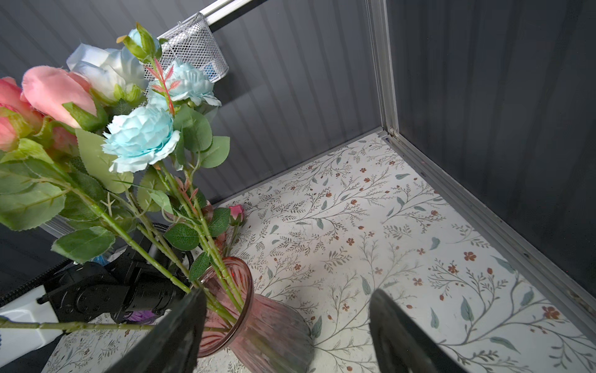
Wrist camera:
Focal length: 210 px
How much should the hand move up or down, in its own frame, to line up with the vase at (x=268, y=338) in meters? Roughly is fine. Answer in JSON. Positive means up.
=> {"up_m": -0.20}
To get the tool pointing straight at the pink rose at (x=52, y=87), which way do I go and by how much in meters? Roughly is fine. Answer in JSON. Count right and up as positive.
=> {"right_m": -0.22, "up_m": 0.07}
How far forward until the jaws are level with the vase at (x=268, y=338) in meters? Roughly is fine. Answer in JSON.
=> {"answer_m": 0.09}
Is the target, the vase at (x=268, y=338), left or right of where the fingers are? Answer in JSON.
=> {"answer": "left"}
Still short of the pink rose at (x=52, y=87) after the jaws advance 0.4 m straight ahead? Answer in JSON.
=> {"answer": false}
